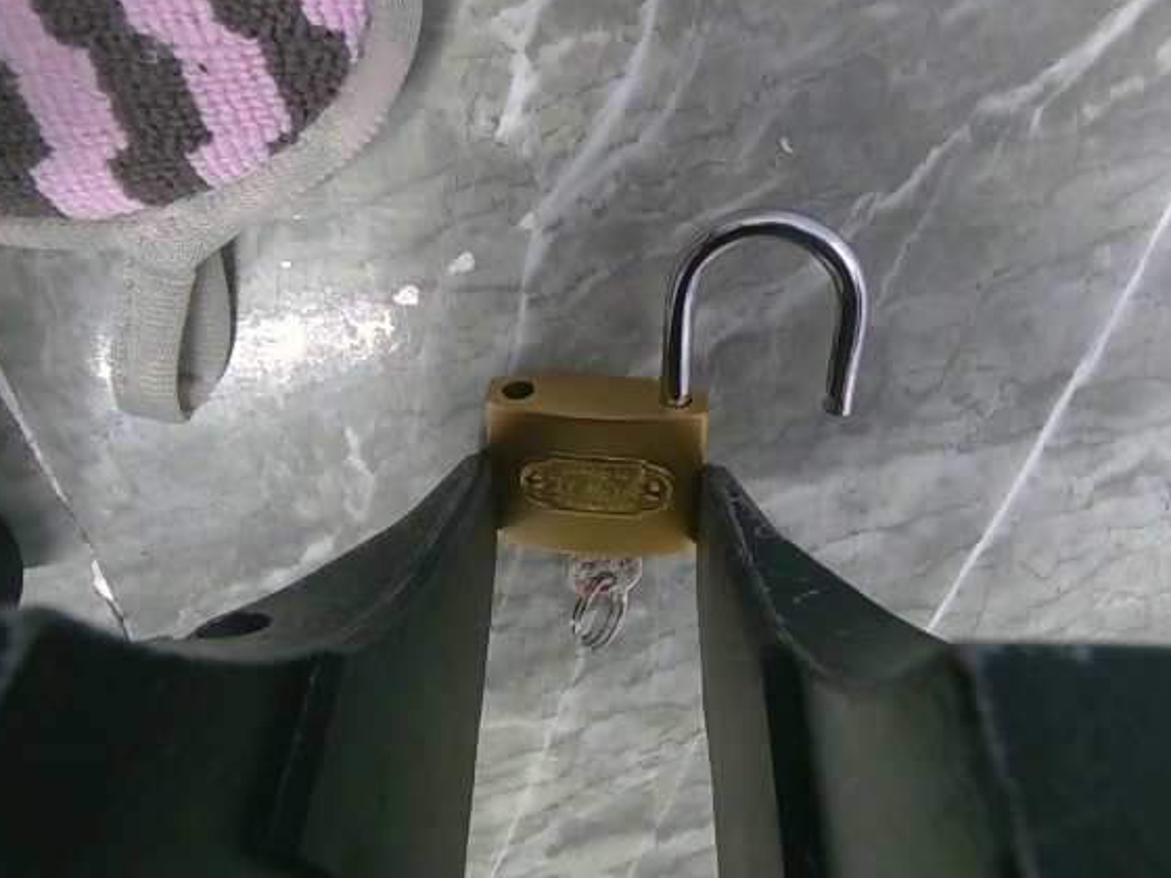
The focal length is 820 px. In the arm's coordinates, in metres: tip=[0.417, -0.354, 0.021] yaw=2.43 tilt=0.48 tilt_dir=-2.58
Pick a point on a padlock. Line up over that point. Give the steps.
Padlock: at (597, 454)
Spot straight below the gripper: (606, 478)
Gap right in the image ~ -0.002 m
Gap up in the image ~ 0.010 m
Image right, in the arm's axes = (cos(yaw), sin(yaw)) = (cos(2.43), sin(2.43)) = (-0.757, 0.653)
Image up, in the arm's axes = (-sin(yaw), cos(yaw)) = (-0.653, -0.757)
Move = gap right * image right + gap up * image up = -0.002 * (-0.757, 0.653) + 0.010 * (-0.653, -0.757) = (-0.005, -0.009) m
Goal = tip + move = (0.417, -0.354) + (-0.005, -0.009) = (0.412, -0.363) m
Length of the move = sqrt((-0.005)**2 + (-0.009)**2) = 0.010 m
Lined up before moving (within 0.02 m)? 0.010 < 0.02, so yes
